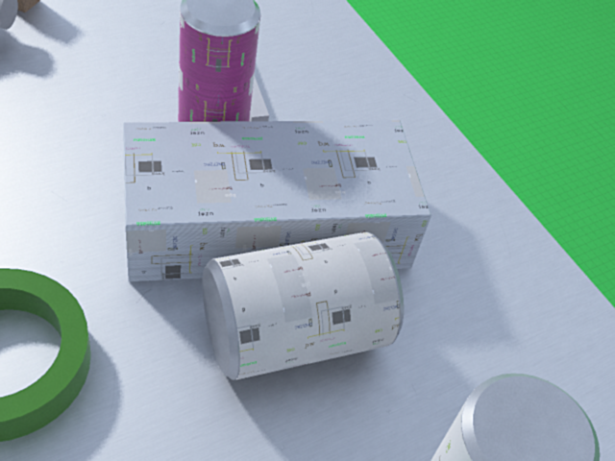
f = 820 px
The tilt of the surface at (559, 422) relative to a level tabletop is 0 deg.
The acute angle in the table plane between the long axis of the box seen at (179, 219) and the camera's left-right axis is 9 deg.
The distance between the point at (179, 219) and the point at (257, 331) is 4 in.
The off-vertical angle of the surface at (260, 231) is 0 deg.
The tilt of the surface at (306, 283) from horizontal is 14 deg.
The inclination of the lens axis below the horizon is 50 deg.
